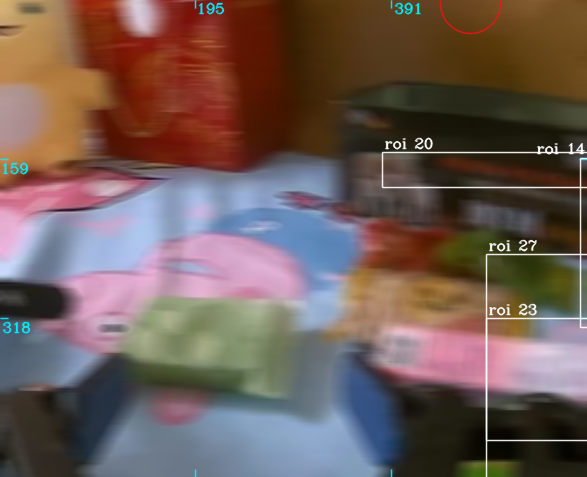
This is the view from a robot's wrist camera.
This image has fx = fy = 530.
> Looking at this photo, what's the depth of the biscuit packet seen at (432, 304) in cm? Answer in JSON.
{"answer_cm": 23.1}
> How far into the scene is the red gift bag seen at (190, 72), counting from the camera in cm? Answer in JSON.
{"answer_cm": 46.6}
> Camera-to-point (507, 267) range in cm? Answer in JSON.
{"answer_cm": 26.7}
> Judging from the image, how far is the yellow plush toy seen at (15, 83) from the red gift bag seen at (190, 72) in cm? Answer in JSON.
{"answer_cm": 17.4}
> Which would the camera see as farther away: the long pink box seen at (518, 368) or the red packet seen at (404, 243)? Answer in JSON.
{"answer": "red packet"}
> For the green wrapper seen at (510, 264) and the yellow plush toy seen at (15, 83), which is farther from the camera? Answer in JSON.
{"answer": "yellow plush toy"}
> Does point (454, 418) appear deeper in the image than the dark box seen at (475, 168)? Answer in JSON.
{"answer": false}
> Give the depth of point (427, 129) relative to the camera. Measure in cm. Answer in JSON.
{"answer_cm": 32.4}
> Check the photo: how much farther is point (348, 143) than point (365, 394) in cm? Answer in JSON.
{"answer_cm": 25.7}
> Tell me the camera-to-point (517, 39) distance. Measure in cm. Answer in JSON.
{"answer_cm": 37.6}
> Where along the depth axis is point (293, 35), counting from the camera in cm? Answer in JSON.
{"answer_cm": 49.4}
